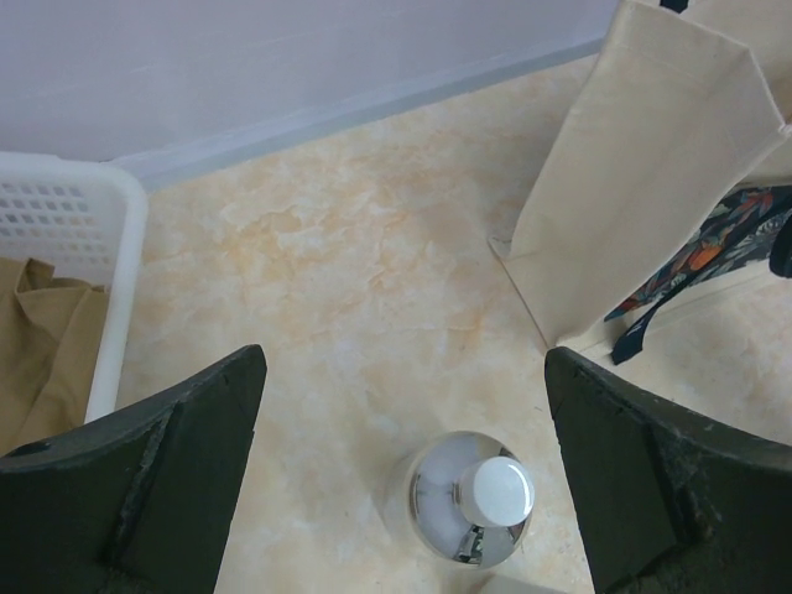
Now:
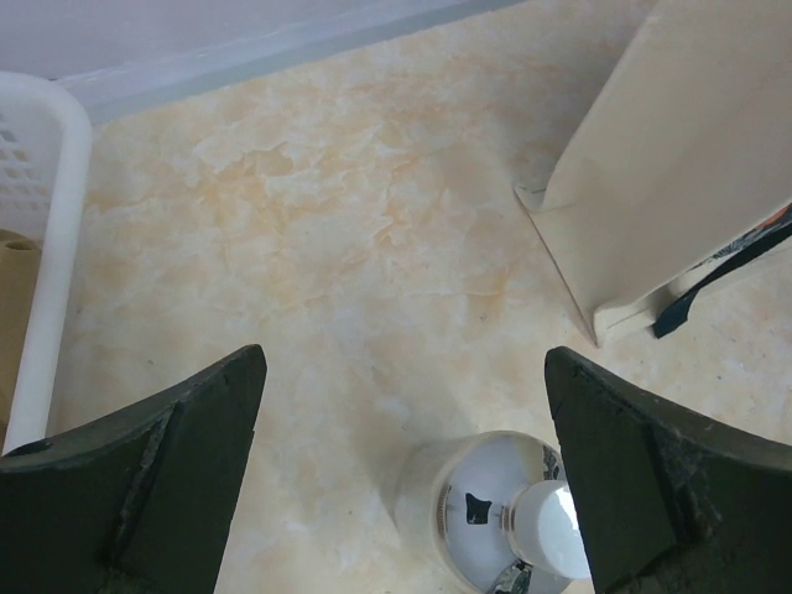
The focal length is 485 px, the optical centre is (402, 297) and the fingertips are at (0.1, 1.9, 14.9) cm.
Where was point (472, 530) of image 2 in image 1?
[437, 509]
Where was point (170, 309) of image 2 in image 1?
[198, 343]
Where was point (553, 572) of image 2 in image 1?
[490, 525]
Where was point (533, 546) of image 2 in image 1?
[473, 504]
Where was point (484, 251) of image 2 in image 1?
[462, 293]
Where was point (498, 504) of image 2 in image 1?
[451, 482]
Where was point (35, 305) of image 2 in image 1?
[104, 337]
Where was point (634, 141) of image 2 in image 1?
[576, 201]
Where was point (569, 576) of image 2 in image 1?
[500, 524]
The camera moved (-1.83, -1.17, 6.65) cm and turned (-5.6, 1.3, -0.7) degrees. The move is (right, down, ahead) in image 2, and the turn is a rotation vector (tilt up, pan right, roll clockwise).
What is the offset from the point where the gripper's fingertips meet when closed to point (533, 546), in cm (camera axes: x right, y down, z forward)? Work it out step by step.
Match in image 1: (473, 504)
Lens distortion: small
Without the rotation = (473, 504) rotated by (5.6, -1.3, 0.7) degrees = (457, 450)
Parallax in y = 450 - 546 = -96 px
Pixels from centre = 450 - 297 = 153 px
Depth = (focal length * move down - pixels from centre * move ahead) / parallax = (485 * (-1.17) - 153 * 6.65) / (-96) = (-567.45 - 1017.45) / (-96) = -1584.9 / (-96) = 16.5 cm
Right of the camera = (x - centre x) * depth / focal length = (533 - 402) * 16.5 / 485 = 4.5 cm
Down from the camera = (y - centre y) * depth / focal length = (546 - 297) * 16.5 / 485 = 8.5 cm
Offset = (right, down, depth) - fingertips = (4.5, 8.5, 16.5) - (0.1, 1.9, 14.9) = (4.4, 6.6, 1.6) cm
Between the fingers? no
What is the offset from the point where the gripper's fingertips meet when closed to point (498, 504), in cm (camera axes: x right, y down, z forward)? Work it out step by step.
Match in image 1: (451, 482)
Lens distortion: small
Without the rotation = (451, 482) rotated by (5.6, -1.3, 0.7) degrees = (437, 430)
Parallax in y = 430 - 504 = -74 px
Pixels from centre = 430 - 297 = 133 px
Depth = (focal length * move down - pixels from centre * move ahead) / parallax = (485 * (-1.17) - 133 * 6.65) / (-74) = (-567.45 - 884.45) / (-74) = -1451.9 / (-74) = 19.6 cm
Right of the camera = (x - centre x) * depth / focal length = (498 - 402) * 19.6 / 485 = 3.9 cm
Down from the camera = (y - centre y) * depth / focal length = (504 - 297) * 19.6 / 485 = 8.4 cm
Offset = (right, down, depth) - fingertips = (3.9, 8.4, 19.6) - (0.1, 1.9, 14.9) = (3.8, 6.5, 4.7) cm
Between the fingers? no
